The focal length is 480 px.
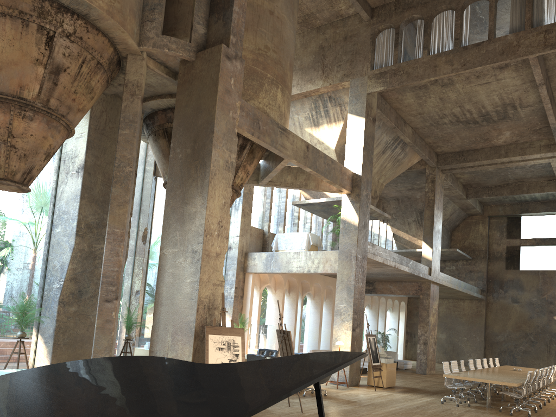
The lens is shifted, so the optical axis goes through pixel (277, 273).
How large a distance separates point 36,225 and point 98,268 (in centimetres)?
3605

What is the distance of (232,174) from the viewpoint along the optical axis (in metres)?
8.62

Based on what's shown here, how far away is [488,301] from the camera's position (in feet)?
90.1

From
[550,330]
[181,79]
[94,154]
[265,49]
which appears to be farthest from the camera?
[550,330]

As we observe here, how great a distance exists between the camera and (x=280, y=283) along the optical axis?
18.5 m

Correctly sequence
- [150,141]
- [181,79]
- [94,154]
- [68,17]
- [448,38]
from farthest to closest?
1. [448,38]
2. [150,141]
3. [94,154]
4. [181,79]
5. [68,17]

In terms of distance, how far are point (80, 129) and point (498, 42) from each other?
418 inches

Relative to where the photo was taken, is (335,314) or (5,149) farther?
(335,314)

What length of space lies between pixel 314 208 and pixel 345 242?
4639 millimetres

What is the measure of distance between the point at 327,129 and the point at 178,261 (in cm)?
1006

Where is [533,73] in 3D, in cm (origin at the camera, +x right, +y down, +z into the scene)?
(684, -534, 1278)

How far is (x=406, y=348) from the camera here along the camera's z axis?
96.9ft

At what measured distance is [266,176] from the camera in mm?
13395

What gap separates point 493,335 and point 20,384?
2879 centimetres

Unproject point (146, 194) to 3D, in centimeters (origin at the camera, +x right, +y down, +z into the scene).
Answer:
(-384, -230, 1392)

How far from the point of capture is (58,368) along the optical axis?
1.77m

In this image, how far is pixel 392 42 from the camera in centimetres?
1455

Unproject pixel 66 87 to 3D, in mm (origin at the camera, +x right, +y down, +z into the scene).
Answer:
(-3570, -3138, 8054)

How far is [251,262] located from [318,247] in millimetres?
2438

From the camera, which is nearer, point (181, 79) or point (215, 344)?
point (215, 344)

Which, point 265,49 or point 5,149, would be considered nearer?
point 5,149

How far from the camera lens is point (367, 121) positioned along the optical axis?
14518 millimetres

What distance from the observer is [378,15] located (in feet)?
48.0
